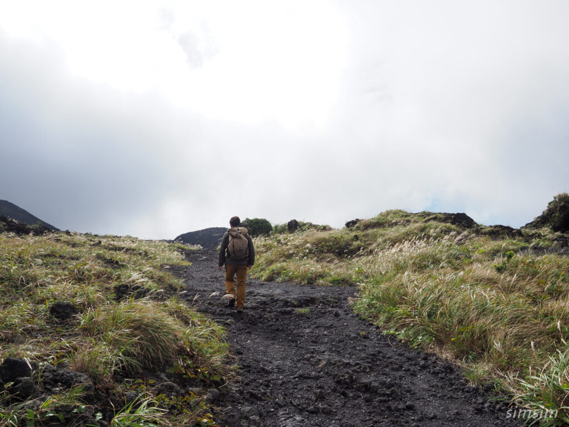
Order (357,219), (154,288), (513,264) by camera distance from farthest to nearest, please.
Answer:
(357,219) > (513,264) > (154,288)

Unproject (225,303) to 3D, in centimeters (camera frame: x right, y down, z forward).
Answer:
(-137, 207, 786)

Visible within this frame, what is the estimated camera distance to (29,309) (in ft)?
15.4

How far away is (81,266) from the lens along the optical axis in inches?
293

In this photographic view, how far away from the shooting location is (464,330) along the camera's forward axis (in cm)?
505

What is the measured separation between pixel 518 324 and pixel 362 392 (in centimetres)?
280

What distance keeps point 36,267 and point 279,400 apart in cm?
576

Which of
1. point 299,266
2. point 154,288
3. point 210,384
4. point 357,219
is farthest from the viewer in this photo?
point 357,219

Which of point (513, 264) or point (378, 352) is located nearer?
point (378, 352)

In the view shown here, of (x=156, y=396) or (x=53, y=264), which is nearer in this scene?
(x=156, y=396)

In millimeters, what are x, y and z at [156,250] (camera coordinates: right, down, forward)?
(-6981, 2023, 18641)

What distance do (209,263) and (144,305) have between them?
13.5 m

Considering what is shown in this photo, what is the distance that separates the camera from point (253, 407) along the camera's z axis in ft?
12.1

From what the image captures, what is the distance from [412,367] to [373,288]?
2.82 m

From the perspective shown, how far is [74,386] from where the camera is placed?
2.98 meters

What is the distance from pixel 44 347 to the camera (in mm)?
3586

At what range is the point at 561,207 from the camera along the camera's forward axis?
56.4 feet

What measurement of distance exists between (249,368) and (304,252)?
32.1 feet

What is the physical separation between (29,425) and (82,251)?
9.32m

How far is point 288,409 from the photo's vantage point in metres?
3.75

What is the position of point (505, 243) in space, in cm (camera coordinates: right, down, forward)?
(731, 98, 1127)

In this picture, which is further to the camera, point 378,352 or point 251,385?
point 378,352

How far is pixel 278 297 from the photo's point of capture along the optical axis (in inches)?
332
